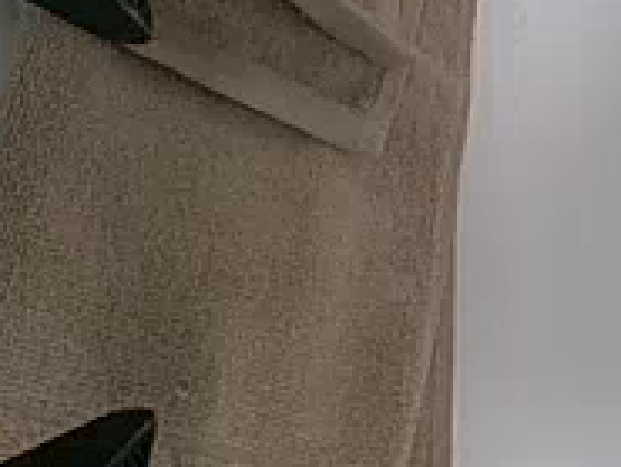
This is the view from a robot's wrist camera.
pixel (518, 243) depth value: 31.4cm
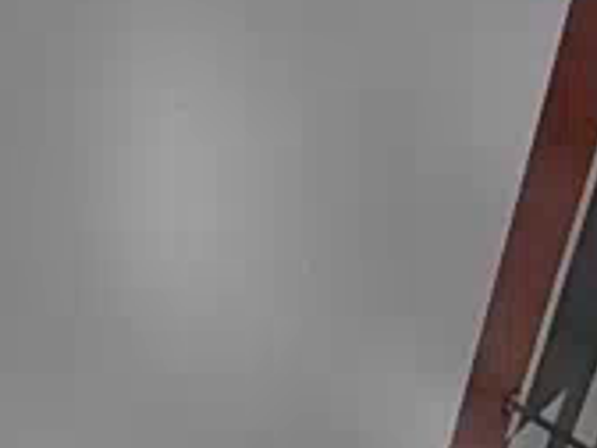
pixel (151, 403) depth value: 34.5cm
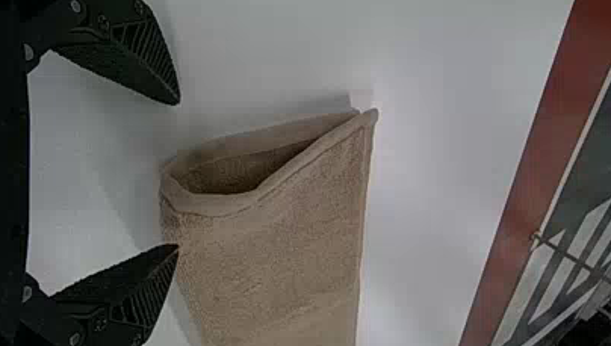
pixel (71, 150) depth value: 18.8cm
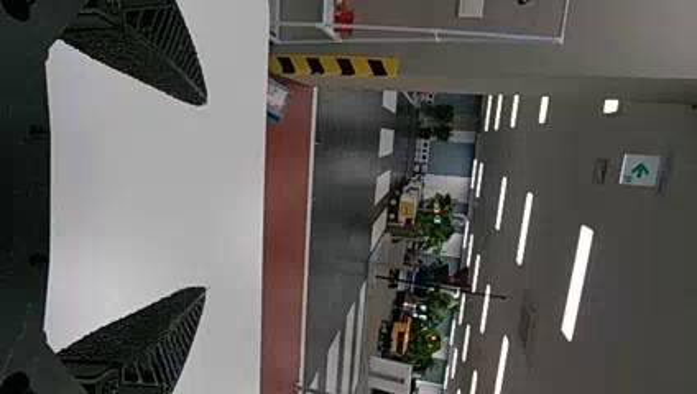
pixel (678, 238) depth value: 240.7cm
